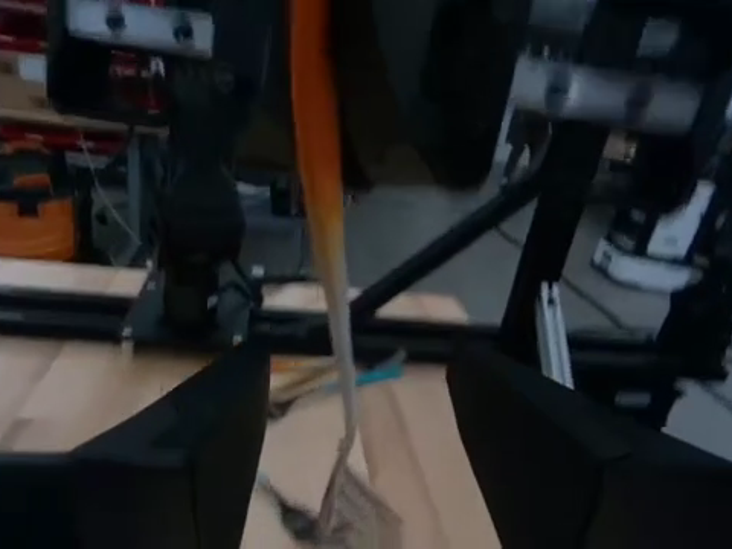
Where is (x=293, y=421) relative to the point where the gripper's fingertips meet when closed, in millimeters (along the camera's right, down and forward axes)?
(-64, 108, 317)

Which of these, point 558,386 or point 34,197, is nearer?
point 558,386

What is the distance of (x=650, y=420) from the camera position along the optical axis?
61.7 centimetres

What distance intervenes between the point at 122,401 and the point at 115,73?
1.089ft

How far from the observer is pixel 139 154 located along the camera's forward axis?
274.2 cm

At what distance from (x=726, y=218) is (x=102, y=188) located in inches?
119.92

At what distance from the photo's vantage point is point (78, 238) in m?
2.468

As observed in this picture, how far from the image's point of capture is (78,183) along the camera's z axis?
8.290 ft

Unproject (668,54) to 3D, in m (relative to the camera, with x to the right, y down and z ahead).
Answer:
(0.079, -0.058, 0.137)

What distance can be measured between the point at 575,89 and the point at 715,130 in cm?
3.6

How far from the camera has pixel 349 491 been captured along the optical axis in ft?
1.196

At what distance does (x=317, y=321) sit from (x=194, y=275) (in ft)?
0.463

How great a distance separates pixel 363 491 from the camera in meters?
0.367

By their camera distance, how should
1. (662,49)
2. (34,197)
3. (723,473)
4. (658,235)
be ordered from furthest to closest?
(658,235), (34,197), (662,49), (723,473)

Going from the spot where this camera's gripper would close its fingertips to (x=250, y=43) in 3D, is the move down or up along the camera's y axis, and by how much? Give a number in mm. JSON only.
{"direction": "up", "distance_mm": 78}

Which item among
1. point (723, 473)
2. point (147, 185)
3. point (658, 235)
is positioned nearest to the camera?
point (723, 473)

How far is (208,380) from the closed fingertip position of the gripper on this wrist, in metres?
0.040

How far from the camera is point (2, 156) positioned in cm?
242.6

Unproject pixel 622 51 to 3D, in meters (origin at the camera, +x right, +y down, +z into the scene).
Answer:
(0.068, -0.060, 0.139)

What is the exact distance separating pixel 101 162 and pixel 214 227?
2835 millimetres

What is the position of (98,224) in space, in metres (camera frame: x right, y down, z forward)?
(-1.581, -0.293, 2.775)

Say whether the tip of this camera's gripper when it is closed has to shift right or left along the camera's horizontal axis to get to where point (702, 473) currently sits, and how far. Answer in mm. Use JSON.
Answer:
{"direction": "right", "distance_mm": 31}

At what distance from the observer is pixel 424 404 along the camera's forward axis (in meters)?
0.488

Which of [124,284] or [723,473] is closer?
[723,473]

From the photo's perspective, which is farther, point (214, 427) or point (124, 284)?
point (124, 284)

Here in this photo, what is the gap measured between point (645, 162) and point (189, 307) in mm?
426

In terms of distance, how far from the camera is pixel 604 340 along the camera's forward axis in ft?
2.119
